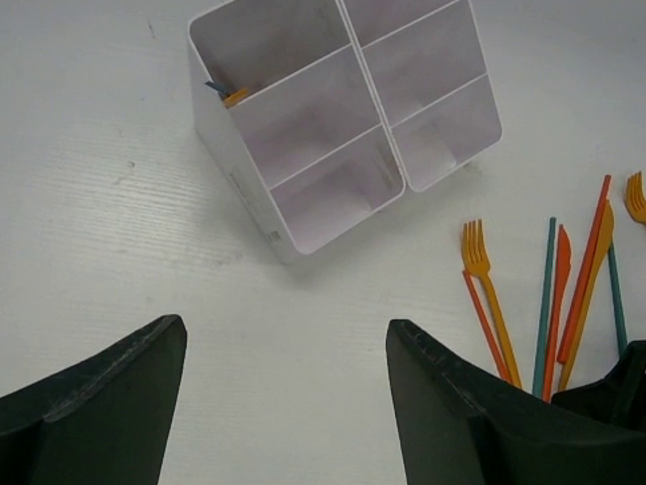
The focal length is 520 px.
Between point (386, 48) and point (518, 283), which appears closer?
point (386, 48)

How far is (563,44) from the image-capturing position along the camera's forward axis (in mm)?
523

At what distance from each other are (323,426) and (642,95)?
1.481 ft

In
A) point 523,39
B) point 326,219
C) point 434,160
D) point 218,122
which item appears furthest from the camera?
point 523,39

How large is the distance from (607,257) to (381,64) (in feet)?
0.929

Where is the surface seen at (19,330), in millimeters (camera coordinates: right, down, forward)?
(-217, 63, 360)

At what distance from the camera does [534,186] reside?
0.485m

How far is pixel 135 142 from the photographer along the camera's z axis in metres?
0.405

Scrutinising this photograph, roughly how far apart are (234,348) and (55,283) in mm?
139

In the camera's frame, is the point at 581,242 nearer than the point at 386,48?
No

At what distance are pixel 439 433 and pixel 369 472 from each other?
1.114 feet

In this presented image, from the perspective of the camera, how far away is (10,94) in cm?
38.9

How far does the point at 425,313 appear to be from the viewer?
0.436 meters

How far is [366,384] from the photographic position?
16.27 inches

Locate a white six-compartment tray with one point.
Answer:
(240, 174)

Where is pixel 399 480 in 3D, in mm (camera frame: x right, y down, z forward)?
(61, 188, 405)

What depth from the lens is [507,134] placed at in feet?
1.604

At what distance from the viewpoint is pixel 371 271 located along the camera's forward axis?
0.432 metres
